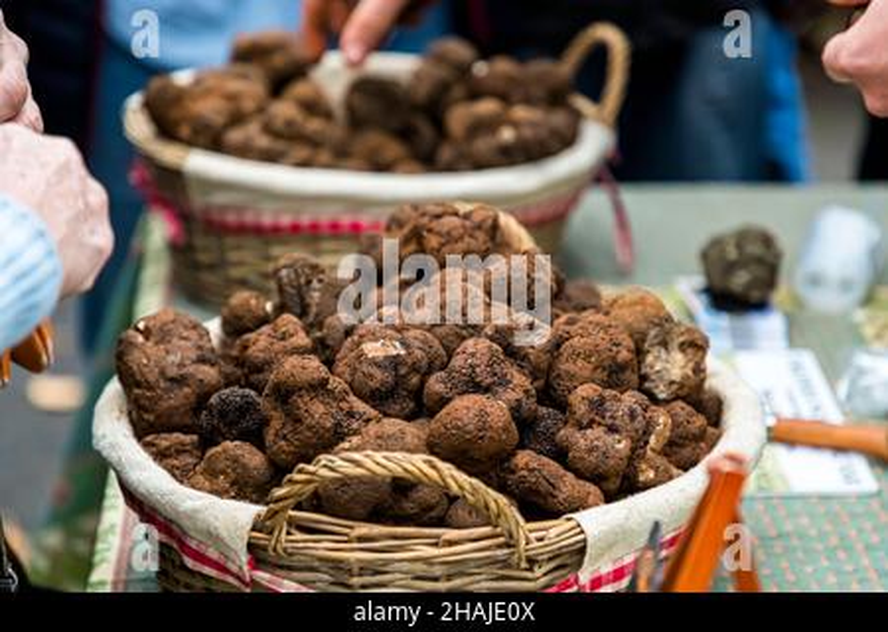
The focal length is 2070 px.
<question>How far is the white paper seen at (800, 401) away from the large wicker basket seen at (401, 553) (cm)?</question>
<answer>47cm</answer>
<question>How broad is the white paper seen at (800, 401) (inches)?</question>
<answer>4in</answer>
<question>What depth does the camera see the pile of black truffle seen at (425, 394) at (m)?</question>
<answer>1.19m</answer>
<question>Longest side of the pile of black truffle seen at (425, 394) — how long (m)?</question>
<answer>0.34m</answer>
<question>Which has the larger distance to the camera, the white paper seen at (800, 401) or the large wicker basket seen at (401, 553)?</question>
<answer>the white paper</answer>
